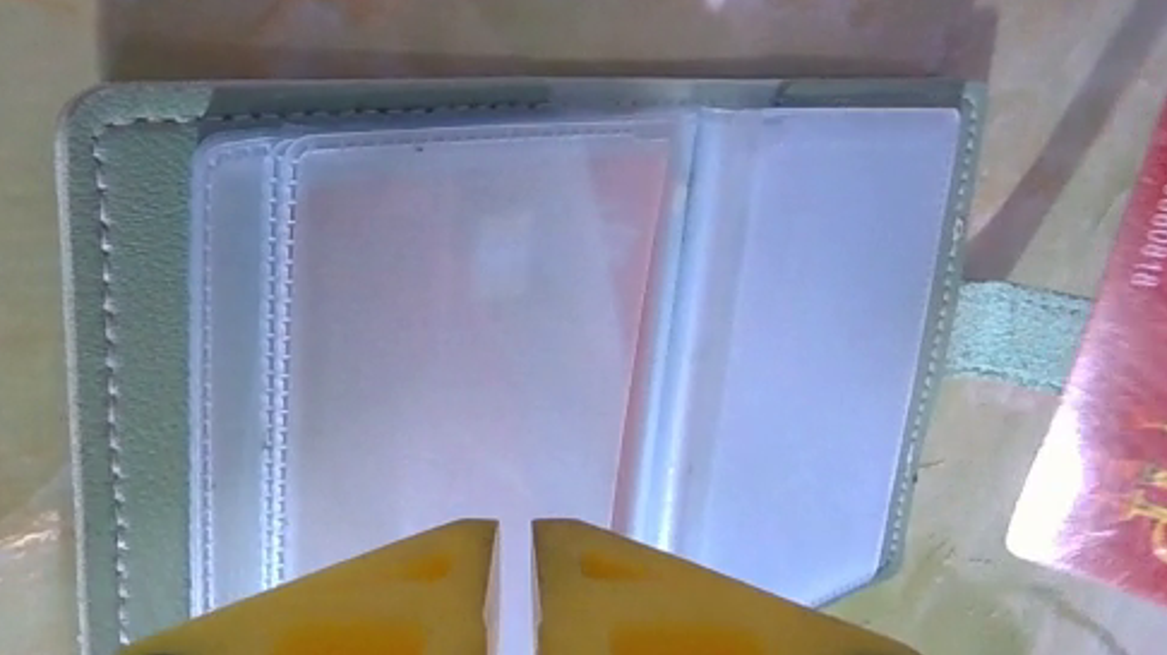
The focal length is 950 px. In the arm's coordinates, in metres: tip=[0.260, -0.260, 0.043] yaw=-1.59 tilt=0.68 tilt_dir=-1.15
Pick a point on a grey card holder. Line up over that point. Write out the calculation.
Grey card holder: pixel (378, 310)
Where the gripper would land: (413, 429)
Error right in the image ≈ -0.004 m
Error up in the image ≈ 0.016 m
Image right, in the arm's axes = (cos(yaw), sin(yaw)) = (cos(-1.59), sin(-1.59)) = (-0.019, -1.000)
Image up, in the arm's axes = (-sin(yaw), cos(yaw)) = (1.000, -0.019)
Move = error right * image right + error up * image up = -0.004 * (-0.019, -1.000) + 0.016 * (1.000, -0.019) = (0.016, 0.004) m
Goal = tip + move = (0.260, -0.260) + (0.016, 0.004) = (0.276, -0.256) m
Distance to move = sqrt(0.016^2 + 0.004^2) = 0.016 m
Lined up before moving (within 0.02 m)? 0.016 < 0.02, so yes
